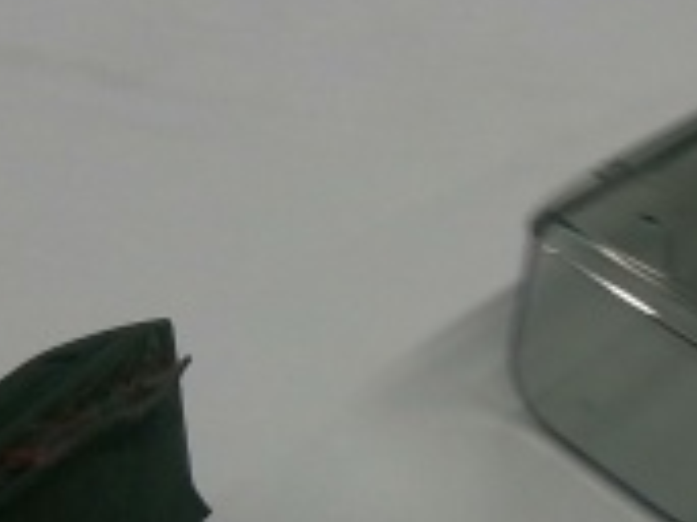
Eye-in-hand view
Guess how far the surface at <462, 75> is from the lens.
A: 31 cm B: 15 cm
A
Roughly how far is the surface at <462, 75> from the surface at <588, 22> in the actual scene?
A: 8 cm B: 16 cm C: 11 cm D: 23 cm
A
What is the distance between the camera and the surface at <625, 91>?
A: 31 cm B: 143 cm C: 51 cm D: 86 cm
A
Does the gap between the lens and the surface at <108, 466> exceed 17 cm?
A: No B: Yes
A
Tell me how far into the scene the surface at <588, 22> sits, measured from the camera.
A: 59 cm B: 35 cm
B
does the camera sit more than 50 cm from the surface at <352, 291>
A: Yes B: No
B
